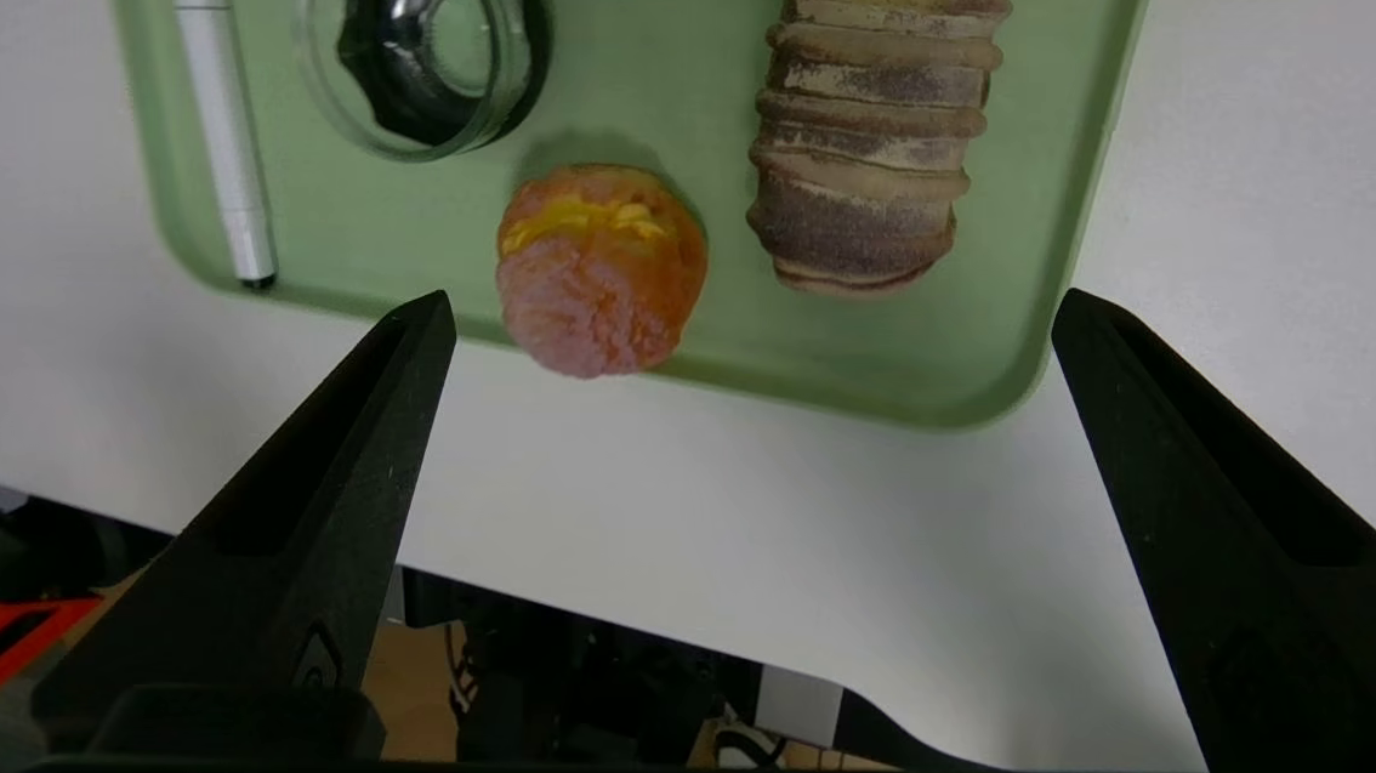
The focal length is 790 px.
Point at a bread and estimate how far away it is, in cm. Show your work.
Pixel: (874, 94)
Endpoints: (769, 70), (982, 113)
Size in the image = sqrt((982 - 769)^2 + (113 - 70)^2) = 217 px
Physical size ≈ 6.3 cm
Distance from the camera = focal length * physical size / size in the image = 790 * 6.3 / 217 = 22.9 cm
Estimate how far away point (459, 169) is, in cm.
31.7
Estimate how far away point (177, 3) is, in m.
0.312
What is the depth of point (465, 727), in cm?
44.7
